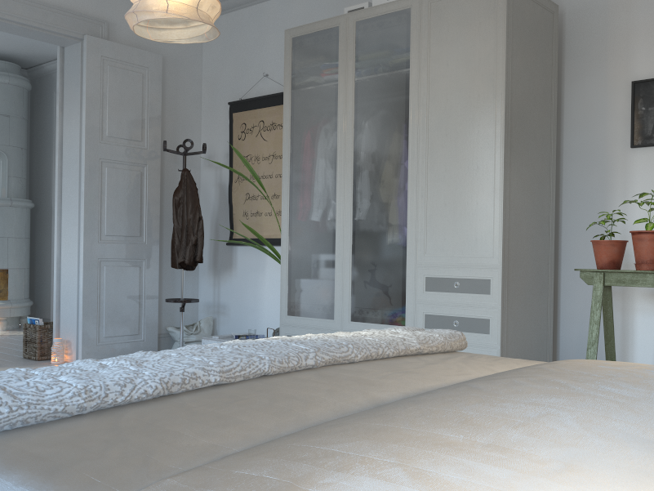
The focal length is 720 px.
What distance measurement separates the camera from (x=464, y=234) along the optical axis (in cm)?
360

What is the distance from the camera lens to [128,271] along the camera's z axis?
534 cm

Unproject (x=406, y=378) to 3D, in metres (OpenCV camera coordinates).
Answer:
(0.17, 0.28, 1.55)

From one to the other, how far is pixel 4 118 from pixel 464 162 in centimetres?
539

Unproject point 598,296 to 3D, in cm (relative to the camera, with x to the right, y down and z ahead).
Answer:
(125, 24, 339)

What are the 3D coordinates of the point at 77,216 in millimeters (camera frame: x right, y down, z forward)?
(-1790, -205, 5122)

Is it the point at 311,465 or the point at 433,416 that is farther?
the point at 433,416

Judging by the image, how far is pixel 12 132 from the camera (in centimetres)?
725

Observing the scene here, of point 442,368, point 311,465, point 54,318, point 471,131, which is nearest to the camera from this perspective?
point 311,465

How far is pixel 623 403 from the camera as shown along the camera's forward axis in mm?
1054

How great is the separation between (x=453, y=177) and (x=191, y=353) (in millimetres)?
2394

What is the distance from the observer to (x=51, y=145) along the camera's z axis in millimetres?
7686

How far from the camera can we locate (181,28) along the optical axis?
2700mm

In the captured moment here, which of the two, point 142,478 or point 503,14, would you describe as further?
point 503,14

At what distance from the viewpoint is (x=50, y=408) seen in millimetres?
1124

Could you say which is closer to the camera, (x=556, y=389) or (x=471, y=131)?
(x=556, y=389)

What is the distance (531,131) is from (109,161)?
3.01 meters

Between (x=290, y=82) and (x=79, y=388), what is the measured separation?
341 cm

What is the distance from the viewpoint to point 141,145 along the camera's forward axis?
5.44 meters

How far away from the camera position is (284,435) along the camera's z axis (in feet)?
3.57

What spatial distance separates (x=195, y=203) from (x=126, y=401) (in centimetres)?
418

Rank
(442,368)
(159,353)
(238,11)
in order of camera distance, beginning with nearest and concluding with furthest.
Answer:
1. (159,353)
2. (442,368)
3. (238,11)

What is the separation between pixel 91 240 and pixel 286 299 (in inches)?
65.4
